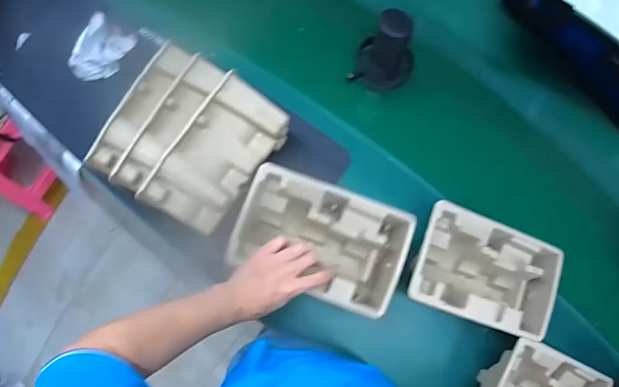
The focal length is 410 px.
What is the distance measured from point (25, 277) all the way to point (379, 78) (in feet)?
5.087

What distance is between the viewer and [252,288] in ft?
1.589

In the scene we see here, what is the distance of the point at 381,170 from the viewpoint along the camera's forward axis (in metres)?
0.700

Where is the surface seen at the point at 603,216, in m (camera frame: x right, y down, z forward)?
(0.617, 0.029, 0.697)

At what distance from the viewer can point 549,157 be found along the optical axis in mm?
734

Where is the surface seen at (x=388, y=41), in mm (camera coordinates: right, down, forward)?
(125, -243, 614)

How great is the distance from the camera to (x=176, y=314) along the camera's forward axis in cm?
40.7

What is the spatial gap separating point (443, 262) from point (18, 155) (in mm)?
1790

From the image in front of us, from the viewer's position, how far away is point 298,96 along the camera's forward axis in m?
0.736

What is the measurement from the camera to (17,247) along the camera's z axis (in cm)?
137.3

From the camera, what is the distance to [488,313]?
516 mm

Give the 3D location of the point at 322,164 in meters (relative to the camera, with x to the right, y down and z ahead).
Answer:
(0.021, -0.049, 0.685)

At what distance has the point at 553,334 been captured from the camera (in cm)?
67.1

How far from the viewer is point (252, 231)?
60.9 cm
